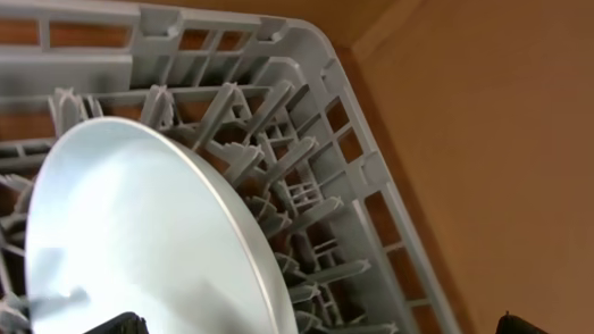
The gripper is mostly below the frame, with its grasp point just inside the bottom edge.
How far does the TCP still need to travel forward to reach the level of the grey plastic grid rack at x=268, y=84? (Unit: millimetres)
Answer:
312 millimeters
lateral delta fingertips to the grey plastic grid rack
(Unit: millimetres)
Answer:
left: 53 millimeters
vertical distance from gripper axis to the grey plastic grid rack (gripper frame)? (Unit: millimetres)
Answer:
up: 20 millimeters
